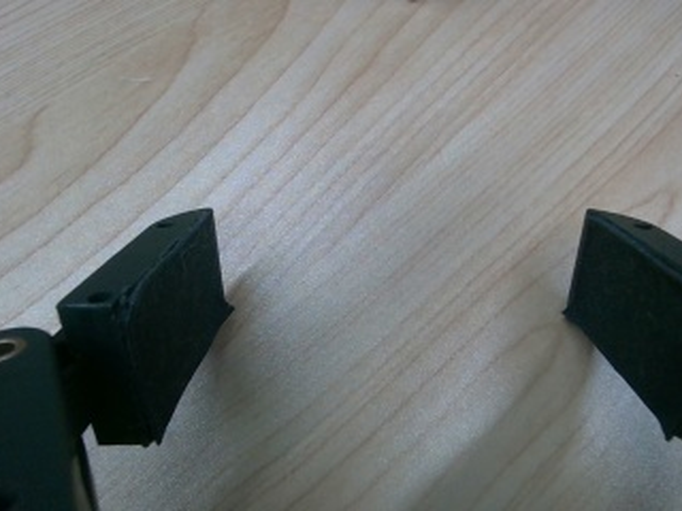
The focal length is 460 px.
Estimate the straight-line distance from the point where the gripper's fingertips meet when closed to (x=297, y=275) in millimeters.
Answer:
24

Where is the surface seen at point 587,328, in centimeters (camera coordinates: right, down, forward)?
(5.4, 1.6, 9.8)

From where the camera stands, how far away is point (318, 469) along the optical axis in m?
0.096

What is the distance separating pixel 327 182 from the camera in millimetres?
122

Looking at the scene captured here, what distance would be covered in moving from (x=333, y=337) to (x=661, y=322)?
0.064 metres

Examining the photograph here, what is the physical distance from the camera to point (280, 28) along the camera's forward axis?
0.473 ft

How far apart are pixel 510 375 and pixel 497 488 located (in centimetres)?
2.3

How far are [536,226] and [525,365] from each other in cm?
3.5

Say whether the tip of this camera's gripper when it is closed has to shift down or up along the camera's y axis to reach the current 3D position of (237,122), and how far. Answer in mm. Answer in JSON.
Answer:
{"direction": "up", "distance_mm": 33}

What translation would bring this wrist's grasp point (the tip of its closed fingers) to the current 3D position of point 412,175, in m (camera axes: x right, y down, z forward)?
(0.008, -0.017, 0.015)

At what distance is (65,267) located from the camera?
0.383 ft

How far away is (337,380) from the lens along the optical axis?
4.03 inches

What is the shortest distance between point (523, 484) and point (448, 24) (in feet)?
0.423

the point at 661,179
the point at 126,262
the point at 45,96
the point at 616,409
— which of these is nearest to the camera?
the point at 126,262

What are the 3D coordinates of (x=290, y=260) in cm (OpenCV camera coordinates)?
(-1.2, 0.1, 11.4)

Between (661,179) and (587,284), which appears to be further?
(661,179)

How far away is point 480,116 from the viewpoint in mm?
128

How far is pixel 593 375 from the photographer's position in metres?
0.099

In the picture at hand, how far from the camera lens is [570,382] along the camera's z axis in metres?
0.099

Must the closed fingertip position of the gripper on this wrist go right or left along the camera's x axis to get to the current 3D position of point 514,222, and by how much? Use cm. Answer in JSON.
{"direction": "right", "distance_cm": 3.3}

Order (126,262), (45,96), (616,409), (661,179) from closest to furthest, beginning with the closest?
(126,262), (616,409), (661,179), (45,96)

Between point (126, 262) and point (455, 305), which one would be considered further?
point (455, 305)

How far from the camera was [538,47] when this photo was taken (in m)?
0.137

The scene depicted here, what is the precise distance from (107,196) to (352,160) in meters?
0.065

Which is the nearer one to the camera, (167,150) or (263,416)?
(263,416)

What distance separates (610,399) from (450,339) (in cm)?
3.7

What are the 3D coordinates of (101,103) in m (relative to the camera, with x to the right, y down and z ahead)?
(-0.069, -0.044, 0.136)
